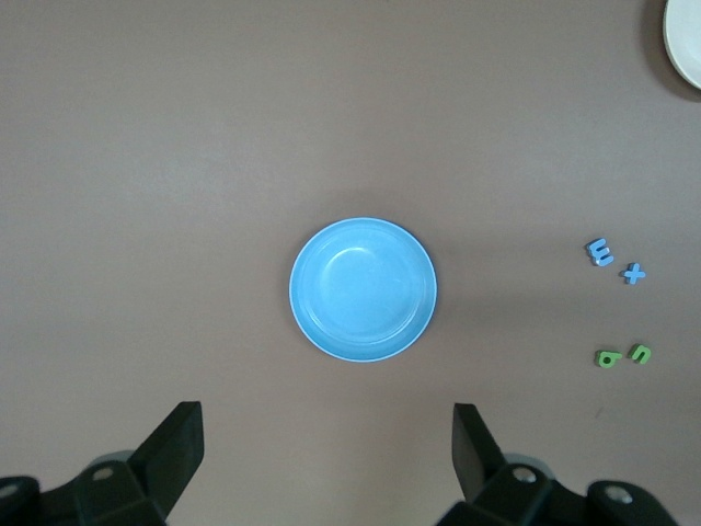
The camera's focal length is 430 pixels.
Relative to where the hand is now, is the blue plate seen at column 364, row 288 left or right? Answer in a sentence. The lateral correction needed for the blue plate seen at column 364, row 288 is to the right.
